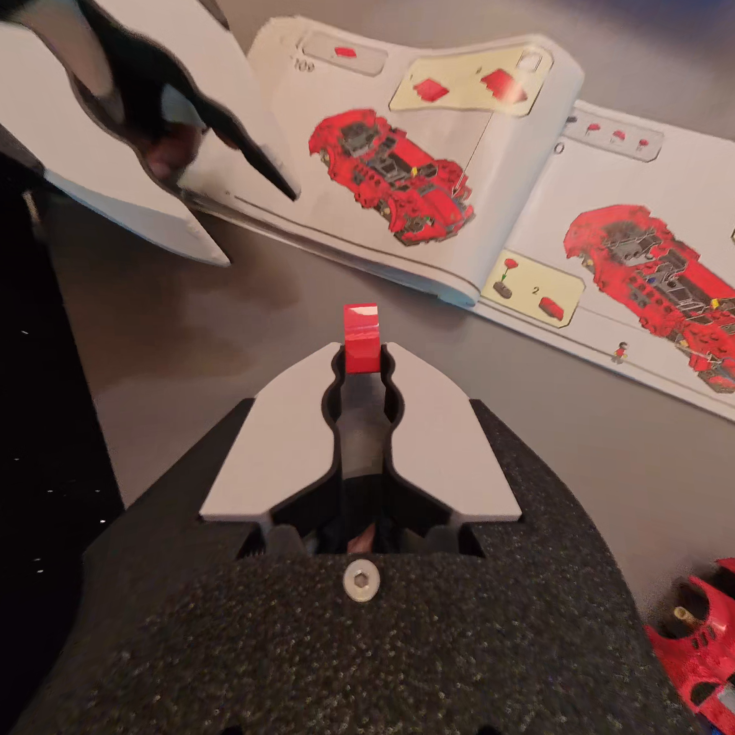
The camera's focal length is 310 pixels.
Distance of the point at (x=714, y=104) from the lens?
15.4 cm.
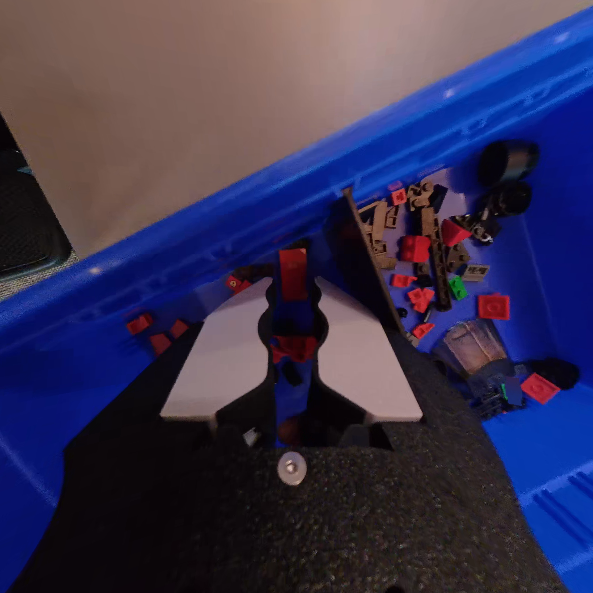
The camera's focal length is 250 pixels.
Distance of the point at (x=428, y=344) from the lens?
17.5 cm.
